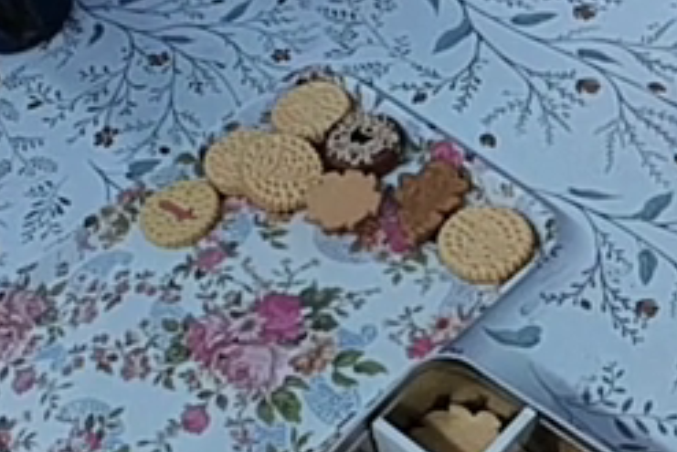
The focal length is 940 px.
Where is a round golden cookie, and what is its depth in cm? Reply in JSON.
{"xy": [483, 242], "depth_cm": 47.0}
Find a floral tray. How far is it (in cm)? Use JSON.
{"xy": [154, 387], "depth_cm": 44.5}
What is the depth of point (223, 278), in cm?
48.1
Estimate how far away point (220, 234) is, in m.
0.500
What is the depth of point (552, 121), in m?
0.536
